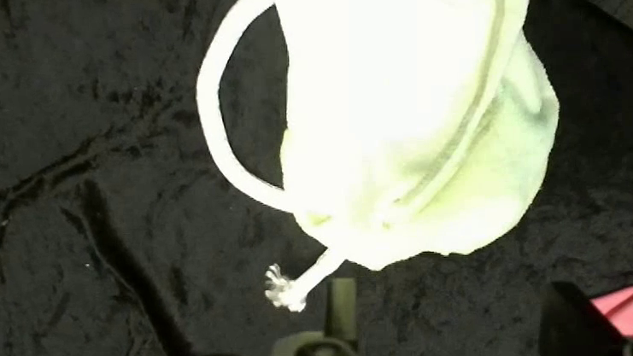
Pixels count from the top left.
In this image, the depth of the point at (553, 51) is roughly 376 millimeters.
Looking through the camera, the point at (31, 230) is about 481 millimeters away.
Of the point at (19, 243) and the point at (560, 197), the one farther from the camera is the point at (19, 243).
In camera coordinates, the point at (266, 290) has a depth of 462 millimeters.
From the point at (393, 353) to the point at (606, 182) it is 193 millimeters.
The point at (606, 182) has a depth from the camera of 395 millimeters.
